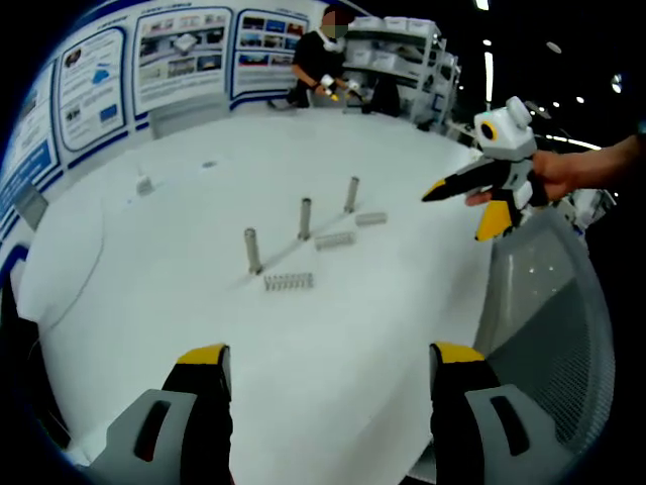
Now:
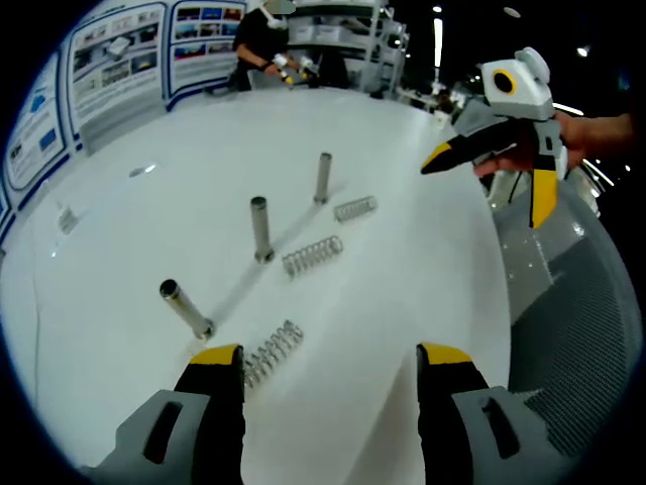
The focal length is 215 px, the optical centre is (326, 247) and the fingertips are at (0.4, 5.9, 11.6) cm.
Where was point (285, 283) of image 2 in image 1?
[314, 253]
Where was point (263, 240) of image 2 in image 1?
[305, 227]
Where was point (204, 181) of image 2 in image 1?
[265, 181]
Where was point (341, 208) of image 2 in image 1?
[361, 217]
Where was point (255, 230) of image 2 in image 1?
[301, 219]
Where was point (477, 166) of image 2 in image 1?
[469, 197]
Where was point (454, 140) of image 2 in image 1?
[449, 178]
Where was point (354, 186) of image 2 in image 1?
[375, 204]
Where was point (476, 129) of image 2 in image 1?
[468, 169]
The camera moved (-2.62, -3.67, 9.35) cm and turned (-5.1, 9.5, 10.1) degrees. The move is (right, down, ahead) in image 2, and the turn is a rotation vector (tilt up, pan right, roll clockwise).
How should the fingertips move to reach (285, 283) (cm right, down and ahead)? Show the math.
Same point in image 1: (314, 253)
Lens distortion: small
With the camera's turn undone = (314, 253) rotated by (5.1, -9.5, -10.1) degrees = (277, 239)
Parallax in y = 239 - 283 = -44 px
Pixels from centre = 239 - 247 = -8 px
Depth = (focal length * move down - pixels from centre * move ahead) / parallax = (215 * (-3.67) - (-8) * 9.35) / (-44) = (-789.05 - (-74.8)) / (-44) = -714.25 / (-44) = 16.2 cm
Right of the camera = (x - centre x) * depth / focal length = (285 - 326) * 16.2 / 215 = -3.1 cm
Down from the camera = (y - centre y) * depth / focal length = (283 - 247) * 16.2 / 215 = 2.7 cm
From the fingertips = (right, down, depth) - fingertips = (-3.1, 2.7, 16.2) - (0.4, 5.9, 11.6) = (-3.5, -3.2, 4.6) cm
Is that point where the fingertips would close? no
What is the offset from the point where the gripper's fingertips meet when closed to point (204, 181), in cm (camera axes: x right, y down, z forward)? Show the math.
Same point in image 1: (265, 181)
Lens distortion: too large to triangulate
Depth by eye ≈ 24.6 cm
Right of the camera ≈ -16.5 cm
Down from the camera ≈ -8.9 cm
From the fingertips = (right, down, depth) - fingertips = (-16.5, -8.9, 24.6) - (0.4, 5.9, 11.6) = (-16.9, -14.8, 13.0) cm
Is that point where the fingertips would close? no
